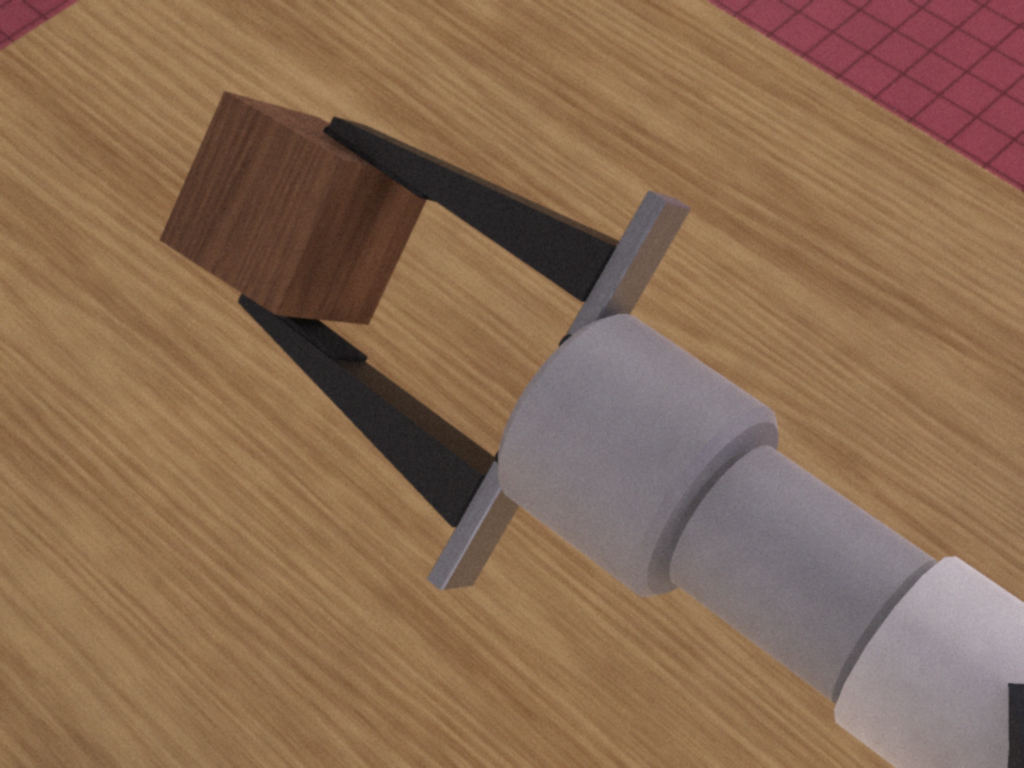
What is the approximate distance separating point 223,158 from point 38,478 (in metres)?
0.141

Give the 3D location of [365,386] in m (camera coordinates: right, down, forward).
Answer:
(-0.040, 0.001, 0.507)

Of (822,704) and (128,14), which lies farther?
(128,14)

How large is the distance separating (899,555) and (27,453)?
299 millimetres

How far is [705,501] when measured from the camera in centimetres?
44.6

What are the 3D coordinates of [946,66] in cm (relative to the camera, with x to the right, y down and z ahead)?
(42.8, -31.3, 181.4)

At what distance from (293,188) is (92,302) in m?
0.159

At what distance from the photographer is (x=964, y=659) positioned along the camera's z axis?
413mm

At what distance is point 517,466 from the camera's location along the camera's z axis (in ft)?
1.526

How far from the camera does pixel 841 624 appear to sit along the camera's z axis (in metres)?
0.428

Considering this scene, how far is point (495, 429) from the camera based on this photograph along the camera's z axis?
59.7 cm

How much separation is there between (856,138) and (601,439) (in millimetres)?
261

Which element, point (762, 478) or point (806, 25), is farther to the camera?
point (806, 25)

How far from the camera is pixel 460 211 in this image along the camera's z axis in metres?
0.494

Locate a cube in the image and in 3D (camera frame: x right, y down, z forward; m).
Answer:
[290,214], at (-0.061, -0.046, 0.503)

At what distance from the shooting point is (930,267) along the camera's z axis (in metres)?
0.630

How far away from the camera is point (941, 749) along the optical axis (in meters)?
0.414

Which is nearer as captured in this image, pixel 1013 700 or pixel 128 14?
pixel 1013 700
